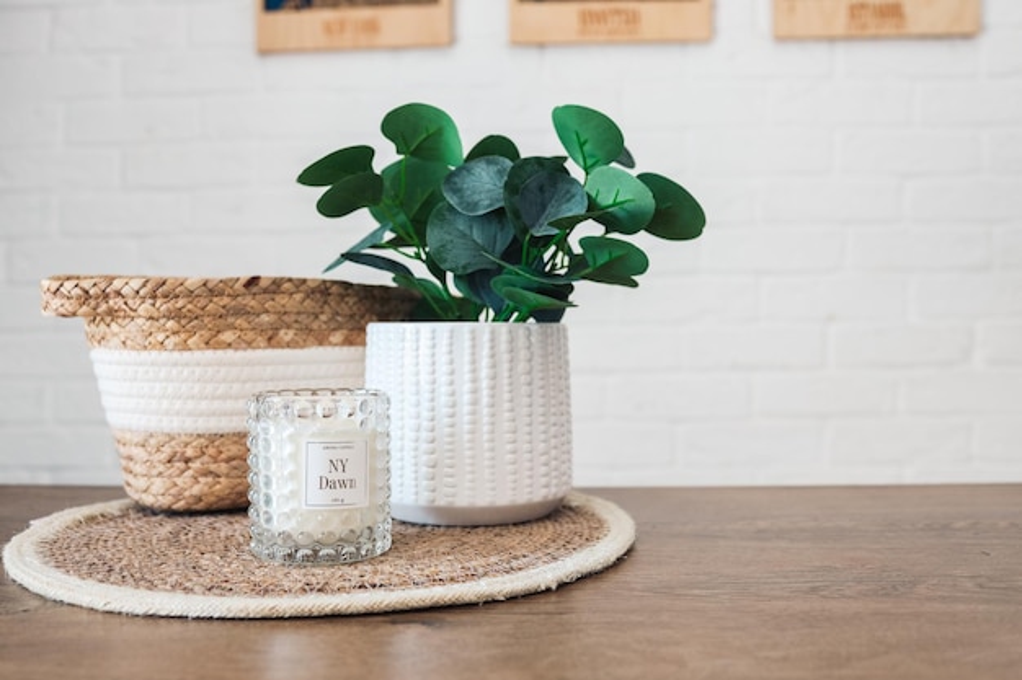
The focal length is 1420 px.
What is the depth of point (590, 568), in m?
0.777
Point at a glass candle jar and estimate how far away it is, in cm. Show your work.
Position in the image: (319, 475)
Edge pixels: (319, 390), (319, 563)
Apparent size = 563 - 390 = 173 px
Physical size ≈ 9.5 cm
Depth = focal length × physical size / apparent size = 1420 × 9.5 / 173 = 78.0 cm
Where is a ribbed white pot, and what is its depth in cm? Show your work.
Position in the image: (474, 418)
Edge pixels: (430, 323), (523, 521)
Apparent size = √((523 - 430)² + (521 - 323)²) = 219 px
Physical size ≈ 13.3 cm
Depth = focal length × physical size / apparent size = 1420 × 13.3 / 219 = 86.2 cm
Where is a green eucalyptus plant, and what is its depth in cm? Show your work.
Position in the image: (500, 214)
Edge pixels: (317, 204), (702, 224)
Apparent size = √((702 - 317)² + (224 - 204)²) = 386 px
Physical size ≈ 23.5 cm
Depth = focal length × physical size / apparent size = 1420 × 23.5 / 386 = 86.5 cm
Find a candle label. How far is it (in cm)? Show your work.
Position in the image: (337, 473)
Edge pixels: (325, 506), (348, 441)
Apparent size = √((348 - 325)² + (506 - 441)²) = 69 px
Physical size ≈ 3.8 cm
Depth = focal length × physical size / apparent size = 1420 × 3.8 / 69 = 78.2 cm
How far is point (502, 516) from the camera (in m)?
0.869
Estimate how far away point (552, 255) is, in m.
0.891
